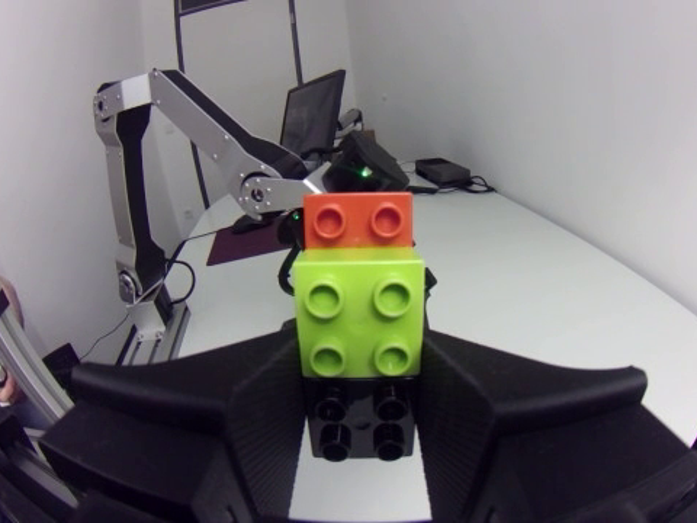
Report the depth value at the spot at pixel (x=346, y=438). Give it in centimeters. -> 8.8 cm
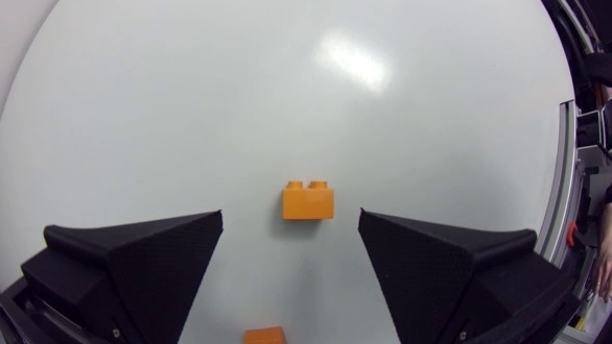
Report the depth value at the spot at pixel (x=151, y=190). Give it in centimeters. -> 16.7 cm
